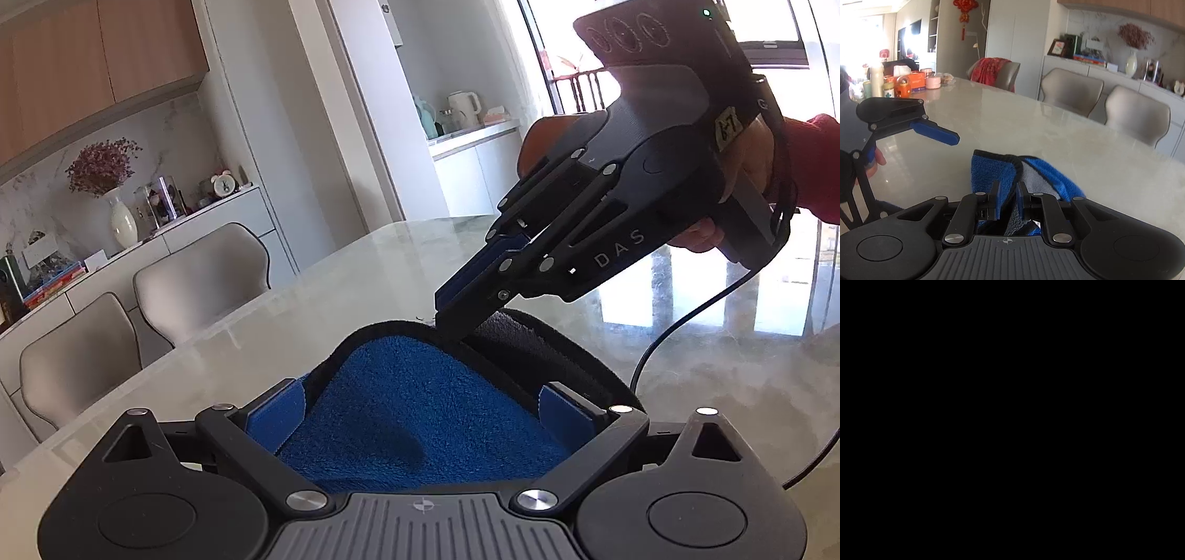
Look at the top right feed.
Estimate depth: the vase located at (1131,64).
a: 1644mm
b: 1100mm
b
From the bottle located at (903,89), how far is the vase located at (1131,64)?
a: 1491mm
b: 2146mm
a
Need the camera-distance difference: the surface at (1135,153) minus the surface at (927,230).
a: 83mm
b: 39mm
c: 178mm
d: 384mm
d
